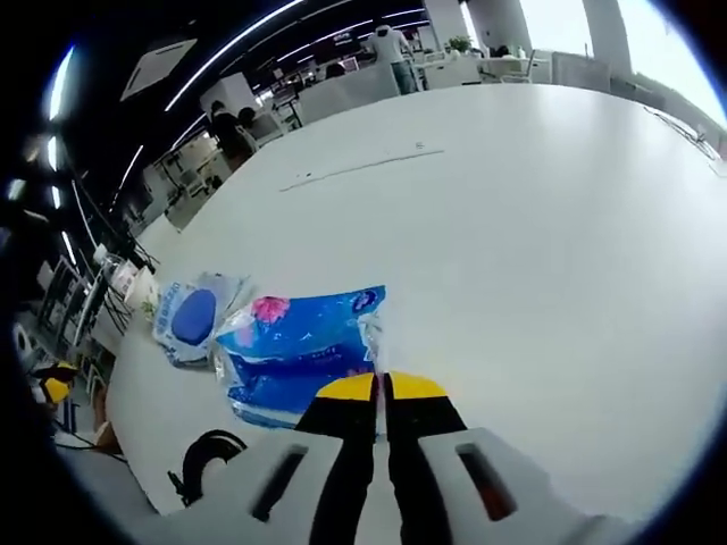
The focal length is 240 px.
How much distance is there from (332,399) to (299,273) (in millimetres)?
164

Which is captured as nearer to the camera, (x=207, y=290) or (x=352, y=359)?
(x=352, y=359)

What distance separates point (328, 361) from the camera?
141 mm

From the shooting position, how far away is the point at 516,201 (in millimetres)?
195

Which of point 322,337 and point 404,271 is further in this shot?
point 404,271

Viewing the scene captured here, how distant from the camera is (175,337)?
0.751ft

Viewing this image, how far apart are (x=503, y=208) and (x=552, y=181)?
0.279 feet

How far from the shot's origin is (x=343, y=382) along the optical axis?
0.097 metres

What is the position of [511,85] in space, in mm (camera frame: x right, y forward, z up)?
(472, 544, 622)

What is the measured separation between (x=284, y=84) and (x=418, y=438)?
3.920m

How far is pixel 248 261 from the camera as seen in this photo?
0.280 m

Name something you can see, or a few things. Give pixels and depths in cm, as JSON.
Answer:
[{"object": "blue pouch", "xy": [192, 315], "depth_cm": 23.4}, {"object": "blue packet", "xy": [298, 351], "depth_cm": 14.8}]

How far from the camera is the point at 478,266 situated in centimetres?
16.7

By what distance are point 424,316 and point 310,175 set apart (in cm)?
34.5

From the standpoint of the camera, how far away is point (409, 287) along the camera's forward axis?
176mm

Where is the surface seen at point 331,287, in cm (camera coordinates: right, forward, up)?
(-3.7, 20.2, -1.8)

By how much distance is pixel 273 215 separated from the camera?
1.127 feet

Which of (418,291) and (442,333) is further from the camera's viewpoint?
(418,291)
